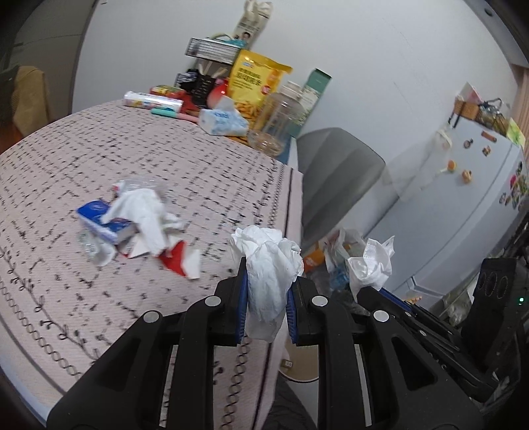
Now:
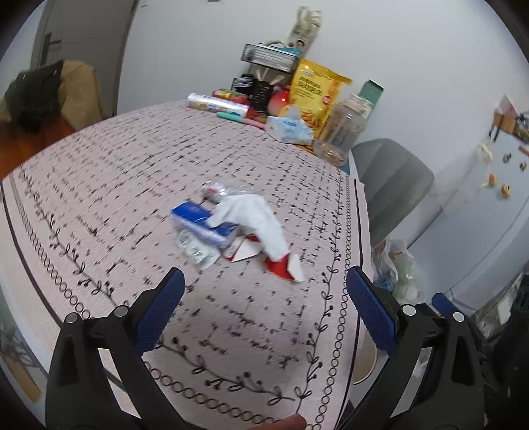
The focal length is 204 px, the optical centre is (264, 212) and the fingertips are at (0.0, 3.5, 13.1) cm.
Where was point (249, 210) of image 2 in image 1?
[136, 204]
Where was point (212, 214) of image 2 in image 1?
[107, 211]
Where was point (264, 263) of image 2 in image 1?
[160, 259]
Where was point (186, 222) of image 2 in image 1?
[86, 220]
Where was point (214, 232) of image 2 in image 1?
[107, 229]
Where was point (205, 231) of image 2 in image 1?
[100, 227]
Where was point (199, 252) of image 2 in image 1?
[92, 248]
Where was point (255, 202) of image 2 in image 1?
[143, 196]
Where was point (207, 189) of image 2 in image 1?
[113, 186]
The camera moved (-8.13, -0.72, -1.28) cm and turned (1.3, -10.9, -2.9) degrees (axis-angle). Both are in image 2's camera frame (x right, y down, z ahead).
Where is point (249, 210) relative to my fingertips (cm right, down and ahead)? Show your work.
In image 1: (136, 204)
Lens distortion: too large to triangulate
Estimated depth ≈ 21.5 cm
Right of the camera = (x − centre x) × depth / focal length = (249 − 264) × 21.5 / 204 = -1.6 cm
Down from the camera = (y − centre y) × depth / focal length = (210 − 212) × 21.5 / 204 = -0.2 cm
Offset = (right, down, depth) − fingertips = (-1.6, -0.2, 21.5) − (0.0, 3.5, 13.1) = (-1.6, -3.7, 8.4) cm
Would the fingertips close on that exact spot? no
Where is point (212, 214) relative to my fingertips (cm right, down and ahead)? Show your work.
In image 1: (107, 211)
Lens distortion: too large to triangulate
Estimated depth ≈ 21.8 cm
Right of the camera = (x − centre x) × depth / focal length = (212 − 264) × 21.8 / 204 = -5.6 cm
Down from the camera = (y − centre y) × depth / focal length = (214 − 212) × 21.8 / 204 = 0.2 cm
Offset = (right, down, depth) − fingertips = (-5.6, 0.2, 21.8) − (0.0, 3.5, 13.1) = (-5.6, -3.3, 8.7) cm
Would the fingertips close on that exact spot? no
